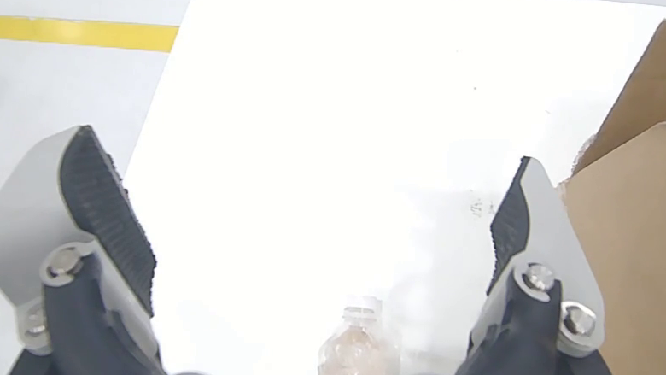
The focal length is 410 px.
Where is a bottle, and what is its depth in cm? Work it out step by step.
Position in the image: (358, 361)
Endpoints: (319, 351), (398, 351)
Span in the image = 398 - 319 = 79 px
Real span ≈ 7.5 cm
Depth = focal length · real span / span in the image = 410 · 7.5 / 79 = 38.9 cm
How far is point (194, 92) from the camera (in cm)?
51.6
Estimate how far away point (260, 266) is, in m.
0.428
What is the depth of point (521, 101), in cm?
45.6
